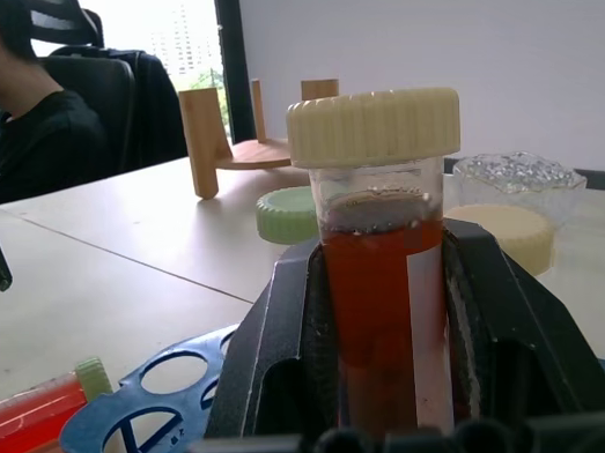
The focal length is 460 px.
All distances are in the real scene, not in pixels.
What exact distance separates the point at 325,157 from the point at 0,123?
112.8 centimetres

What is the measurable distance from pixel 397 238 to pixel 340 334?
22mm

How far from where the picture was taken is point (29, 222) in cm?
56.0

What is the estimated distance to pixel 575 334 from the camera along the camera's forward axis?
64mm

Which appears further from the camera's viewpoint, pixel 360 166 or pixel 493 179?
pixel 493 179

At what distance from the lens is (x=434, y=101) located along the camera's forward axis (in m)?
0.074

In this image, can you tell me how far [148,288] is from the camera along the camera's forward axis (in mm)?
382

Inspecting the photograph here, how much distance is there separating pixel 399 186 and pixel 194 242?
415 millimetres

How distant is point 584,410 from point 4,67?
1134mm

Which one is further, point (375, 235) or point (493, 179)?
point (493, 179)

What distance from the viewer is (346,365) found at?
89 millimetres

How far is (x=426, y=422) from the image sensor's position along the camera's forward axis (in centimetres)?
9.1

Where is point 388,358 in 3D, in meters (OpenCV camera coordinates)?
(0.016, 0.025, 0.085)

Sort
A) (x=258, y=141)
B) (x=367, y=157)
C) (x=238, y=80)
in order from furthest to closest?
(x=238, y=80) → (x=258, y=141) → (x=367, y=157)

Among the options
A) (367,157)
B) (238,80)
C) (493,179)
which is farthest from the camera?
(238,80)

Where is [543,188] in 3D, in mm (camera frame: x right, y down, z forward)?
(211, -33, 390)

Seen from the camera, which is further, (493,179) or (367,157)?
(493,179)

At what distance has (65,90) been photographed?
1.008 metres

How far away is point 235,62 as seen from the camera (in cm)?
107.6

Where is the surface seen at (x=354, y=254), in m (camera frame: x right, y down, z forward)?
(0.009, 0.005, 0.081)

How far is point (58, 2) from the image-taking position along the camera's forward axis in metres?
1.017

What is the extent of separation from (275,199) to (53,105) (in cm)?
96.2
